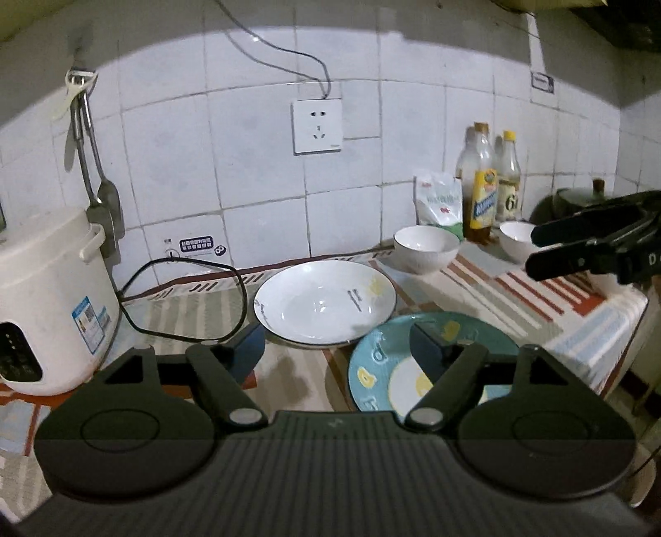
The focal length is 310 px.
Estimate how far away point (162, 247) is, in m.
0.50
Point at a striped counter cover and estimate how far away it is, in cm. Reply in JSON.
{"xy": [588, 331], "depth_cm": 34.2}
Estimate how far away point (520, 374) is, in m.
0.07
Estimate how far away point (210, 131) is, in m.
0.45
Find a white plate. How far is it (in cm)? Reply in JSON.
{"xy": [315, 302], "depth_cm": 46.2}
